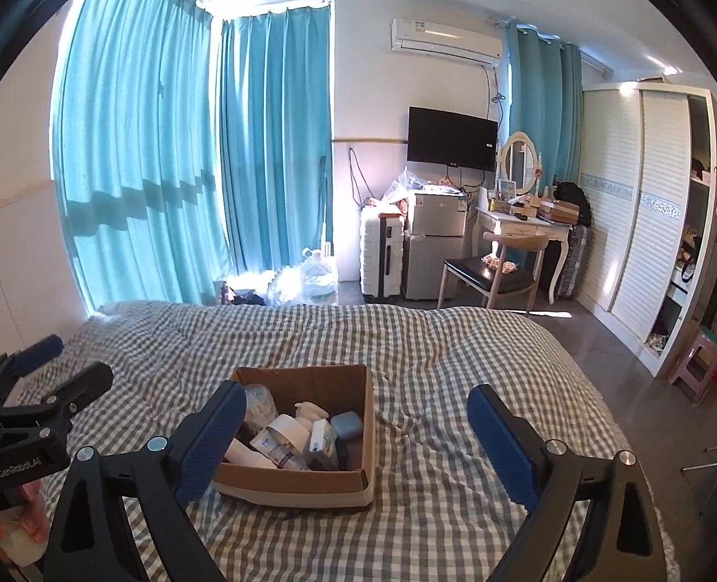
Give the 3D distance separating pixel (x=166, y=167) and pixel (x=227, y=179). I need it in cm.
79.2 centimetres
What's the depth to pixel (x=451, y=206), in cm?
189.1 centimetres
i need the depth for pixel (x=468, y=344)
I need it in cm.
60.9 centimetres
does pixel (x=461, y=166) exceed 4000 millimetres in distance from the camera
no
